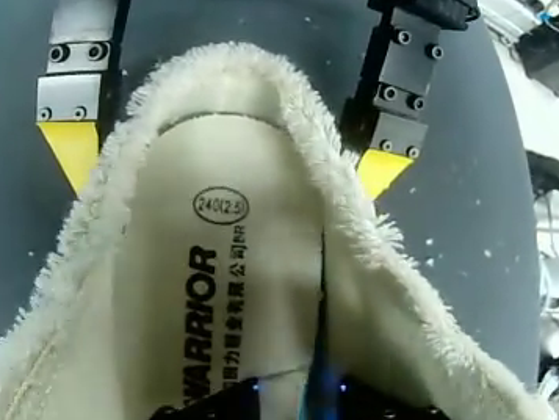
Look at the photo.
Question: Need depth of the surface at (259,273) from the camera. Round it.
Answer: Estimated at 10 centimetres.

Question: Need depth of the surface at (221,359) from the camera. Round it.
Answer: Estimated at 10 centimetres.

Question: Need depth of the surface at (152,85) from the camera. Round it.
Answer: Estimated at 8 centimetres.

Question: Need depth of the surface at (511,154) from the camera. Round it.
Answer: Estimated at 19 centimetres.

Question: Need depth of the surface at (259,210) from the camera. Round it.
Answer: Estimated at 10 centimetres.

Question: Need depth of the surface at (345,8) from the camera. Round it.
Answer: Estimated at 17 centimetres.

